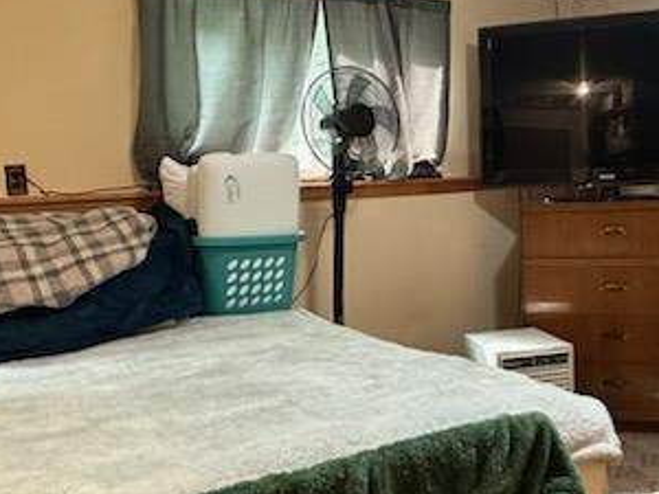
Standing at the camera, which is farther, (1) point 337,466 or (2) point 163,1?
(2) point 163,1

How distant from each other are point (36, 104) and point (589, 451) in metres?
2.27

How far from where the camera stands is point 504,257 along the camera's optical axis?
4.08m

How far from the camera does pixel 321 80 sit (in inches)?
138

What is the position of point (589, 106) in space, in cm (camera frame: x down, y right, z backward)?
(-62, 114, -359)

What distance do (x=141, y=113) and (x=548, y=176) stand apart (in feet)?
5.61

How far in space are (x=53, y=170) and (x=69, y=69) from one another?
0.36m

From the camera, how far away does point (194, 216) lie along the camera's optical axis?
3046 mm

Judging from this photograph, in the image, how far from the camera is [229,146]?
3.36 meters

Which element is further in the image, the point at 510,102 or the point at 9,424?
the point at 510,102

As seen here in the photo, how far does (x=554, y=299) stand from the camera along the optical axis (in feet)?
11.7

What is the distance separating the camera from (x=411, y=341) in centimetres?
384

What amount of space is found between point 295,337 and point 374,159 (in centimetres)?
134

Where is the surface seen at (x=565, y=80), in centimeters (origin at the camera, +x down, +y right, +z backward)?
(-74, 104, -363)

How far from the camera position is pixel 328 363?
82.4 inches

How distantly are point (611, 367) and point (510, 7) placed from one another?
1.81 m

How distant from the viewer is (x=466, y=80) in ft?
13.0

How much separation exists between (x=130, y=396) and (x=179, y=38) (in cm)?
170

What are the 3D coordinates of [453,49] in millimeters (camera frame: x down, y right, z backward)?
(-920, 581, -3904)

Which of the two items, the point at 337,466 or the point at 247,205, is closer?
the point at 337,466

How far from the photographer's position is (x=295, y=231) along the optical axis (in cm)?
308

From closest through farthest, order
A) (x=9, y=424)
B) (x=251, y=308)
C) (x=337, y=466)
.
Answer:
(x=337, y=466), (x=9, y=424), (x=251, y=308)

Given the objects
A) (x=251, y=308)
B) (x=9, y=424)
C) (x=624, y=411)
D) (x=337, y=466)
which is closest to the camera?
(x=337, y=466)
